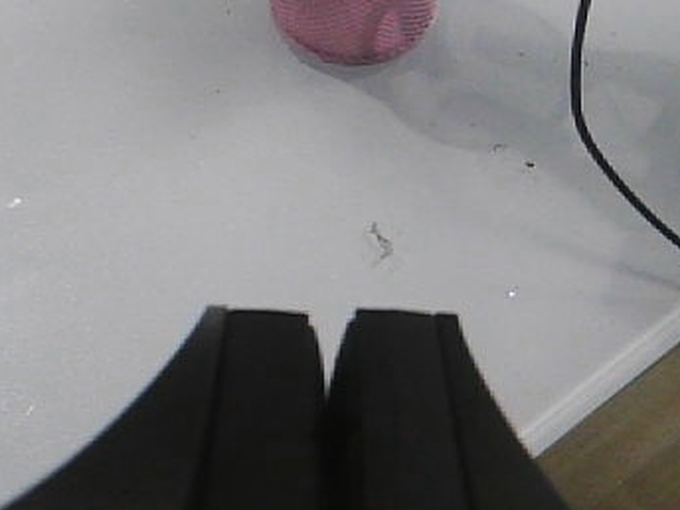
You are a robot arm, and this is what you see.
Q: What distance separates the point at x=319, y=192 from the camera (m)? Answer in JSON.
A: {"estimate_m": 0.412}
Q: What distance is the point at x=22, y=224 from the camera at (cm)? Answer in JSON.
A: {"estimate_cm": 40.4}
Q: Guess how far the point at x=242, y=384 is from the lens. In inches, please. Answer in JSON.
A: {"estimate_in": 4.0}
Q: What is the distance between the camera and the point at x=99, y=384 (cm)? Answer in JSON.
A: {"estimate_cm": 37.2}
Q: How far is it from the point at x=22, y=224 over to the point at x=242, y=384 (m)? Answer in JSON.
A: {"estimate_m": 0.328}
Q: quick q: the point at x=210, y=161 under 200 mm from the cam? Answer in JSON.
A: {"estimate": false}
